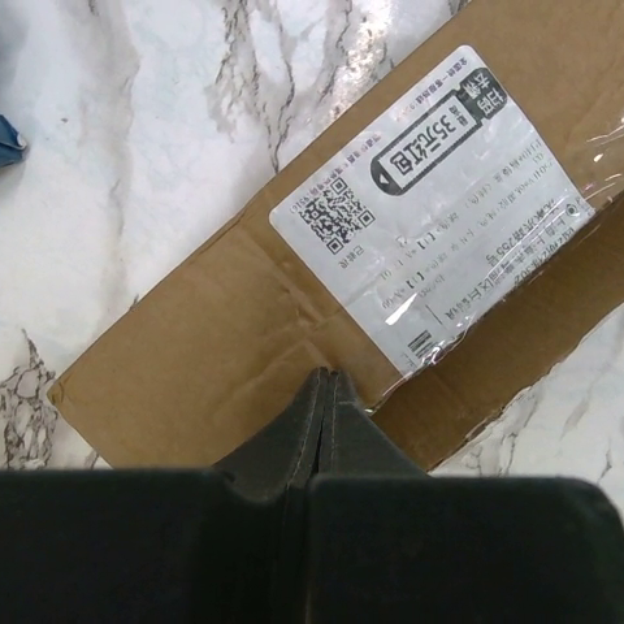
Determine the physical width of the white label @ 449,200. Report lengths in centimeters. Tell me briefly.
To grasp the white label @ 449,200, the gripper must open about 7.4 centimeters.

how far apart the box @ 215,350 and the white label @ 449,200
Report lengths in centimeters. Tell me briefly.
The real-world distance between the box @ 215,350 and the white label @ 449,200 is approximately 8.0 centimeters.

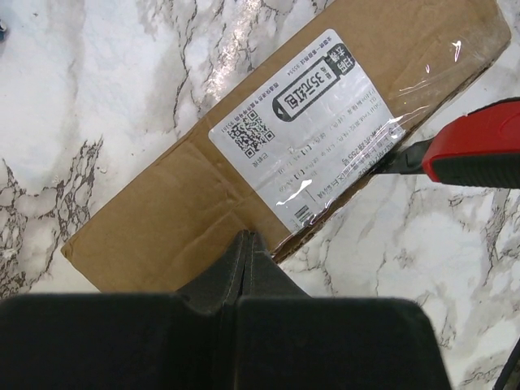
how far apart the red-and-black utility knife @ 474,152 and the box @ 414,53
Report lengths in centimeters. Tell me briefly.
The real-world distance between the red-and-black utility knife @ 474,152 and the box @ 414,53 is approximately 6.9 centimeters.

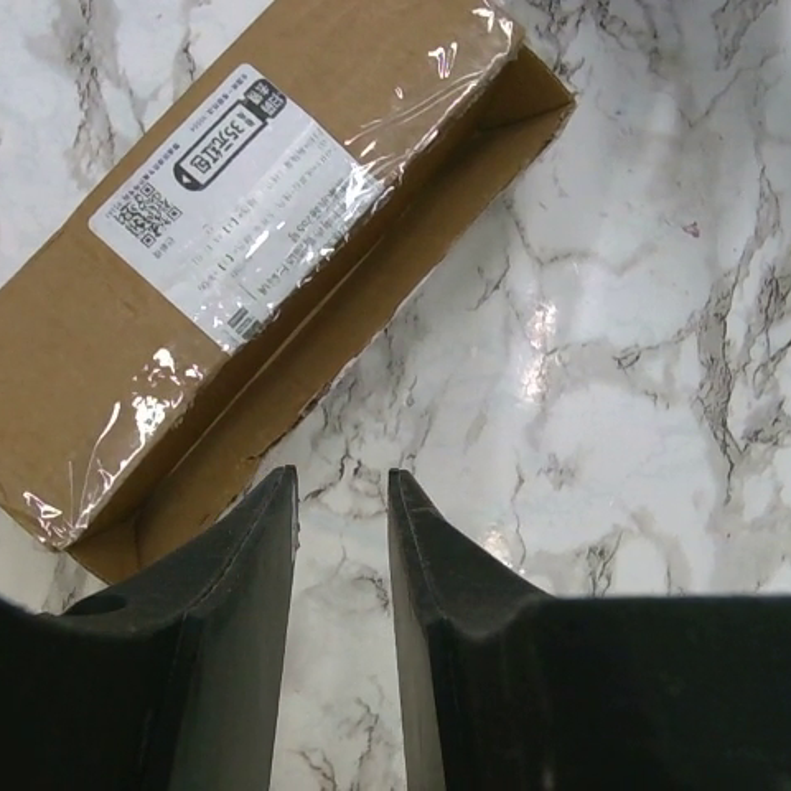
how far apart the white label @ 249,196 and the box @ 112,363
Report lengths in centimeters. Tell me briefly.
The real-world distance between the white label @ 249,196 and the box @ 112,363 is approximately 6.9 centimeters.

